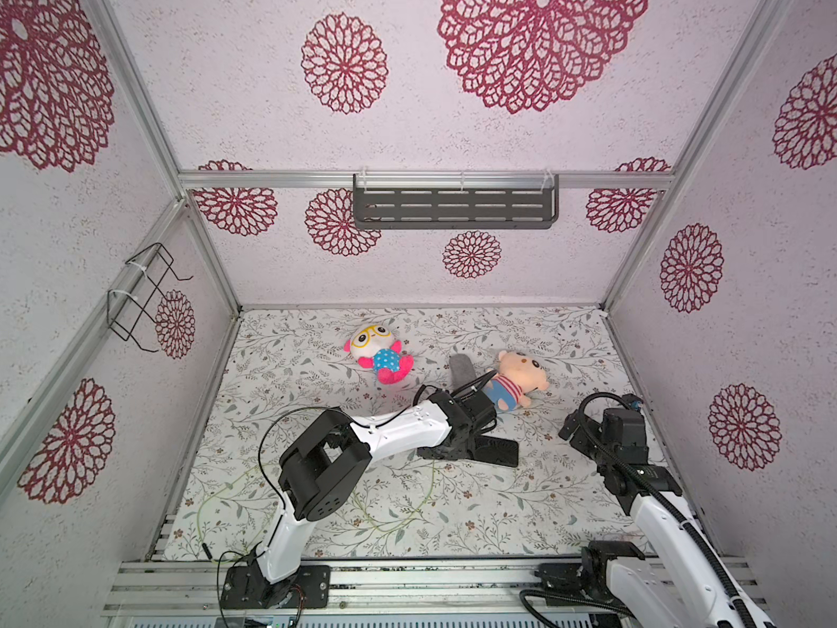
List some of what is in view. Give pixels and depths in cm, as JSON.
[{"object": "aluminium base rail", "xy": [391, 590], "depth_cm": 76.6}]
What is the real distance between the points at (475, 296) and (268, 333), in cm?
65.2
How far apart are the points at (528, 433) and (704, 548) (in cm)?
48.7
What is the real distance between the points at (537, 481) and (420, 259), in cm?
66.9
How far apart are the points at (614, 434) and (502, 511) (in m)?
0.311
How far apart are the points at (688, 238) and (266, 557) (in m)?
1.118
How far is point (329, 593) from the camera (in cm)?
75.8
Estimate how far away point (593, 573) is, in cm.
67.7
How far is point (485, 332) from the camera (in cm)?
117.7
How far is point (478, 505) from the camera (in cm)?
85.9
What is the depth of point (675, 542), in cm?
50.0
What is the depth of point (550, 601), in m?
0.735
